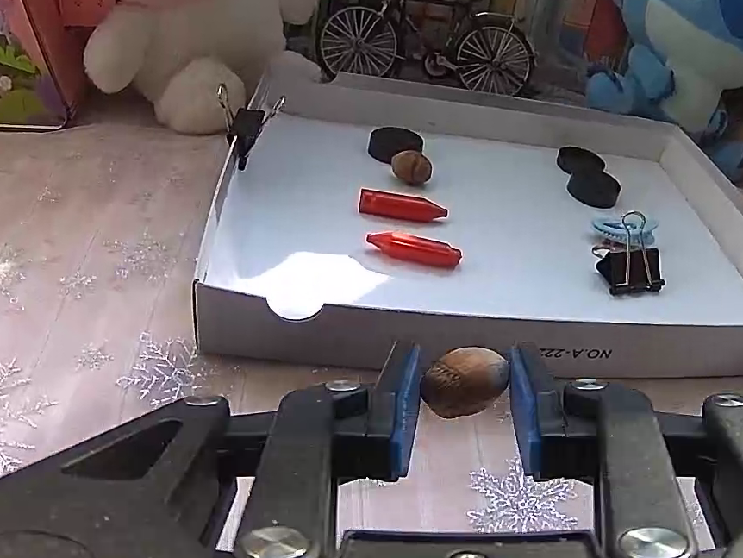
the acorn located at (465, 379) how wide
(Unit: mm) Roughly is fine.
about 21 mm
How far does the binder clip located at (627, 266) lie from the point of view of this shot? (Unit: mm) Roughly is fine.
about 326 mm
Can you measure the binder clip located at (627, 266) to the black disc located at (383, 141)? (Unit: mm) Roughly is fine.
about 164 mm
closest to cam between the acorn located at (465, 379) and the black disc located at (383, 141)?
the acorn
